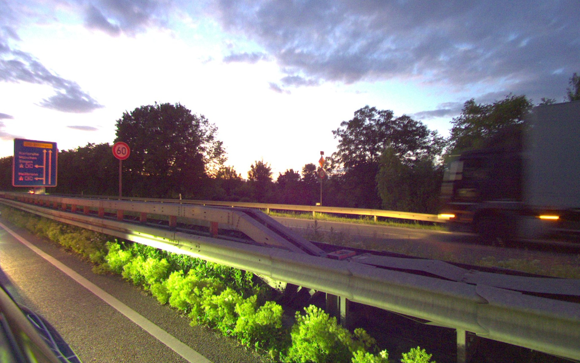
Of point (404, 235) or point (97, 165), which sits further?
point (97, 165)

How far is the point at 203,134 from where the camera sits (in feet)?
111

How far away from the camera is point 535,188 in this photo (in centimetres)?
846

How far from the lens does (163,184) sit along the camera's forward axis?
3627 cm

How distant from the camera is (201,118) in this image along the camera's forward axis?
36.2 meters

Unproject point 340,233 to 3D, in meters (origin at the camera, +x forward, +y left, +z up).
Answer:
(11.51, -2.10, -1.95)

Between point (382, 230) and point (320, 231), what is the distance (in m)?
3.11

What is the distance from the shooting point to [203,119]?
120ft

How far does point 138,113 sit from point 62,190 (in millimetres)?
45372

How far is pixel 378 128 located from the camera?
33.3 meters

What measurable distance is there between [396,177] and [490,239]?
30.7ft

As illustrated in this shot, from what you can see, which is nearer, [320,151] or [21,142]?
[320,151]

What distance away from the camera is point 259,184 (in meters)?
42.0

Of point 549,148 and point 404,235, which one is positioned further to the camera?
point 404,235

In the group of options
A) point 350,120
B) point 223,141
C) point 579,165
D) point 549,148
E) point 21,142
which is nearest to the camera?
point 579,165

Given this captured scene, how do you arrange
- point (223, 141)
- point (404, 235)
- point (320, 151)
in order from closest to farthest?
point (404, 235), point (320, 151), point (223, 141)

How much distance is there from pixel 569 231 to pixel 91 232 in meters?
12.4

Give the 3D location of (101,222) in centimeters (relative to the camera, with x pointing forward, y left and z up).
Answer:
(688, 420, -94)

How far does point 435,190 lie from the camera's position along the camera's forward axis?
1723 cm

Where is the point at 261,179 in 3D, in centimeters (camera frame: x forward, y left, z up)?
(4127, 334, 18)

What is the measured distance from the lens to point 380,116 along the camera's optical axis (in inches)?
1336

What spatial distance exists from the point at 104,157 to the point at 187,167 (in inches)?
987

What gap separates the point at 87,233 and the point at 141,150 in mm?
32120
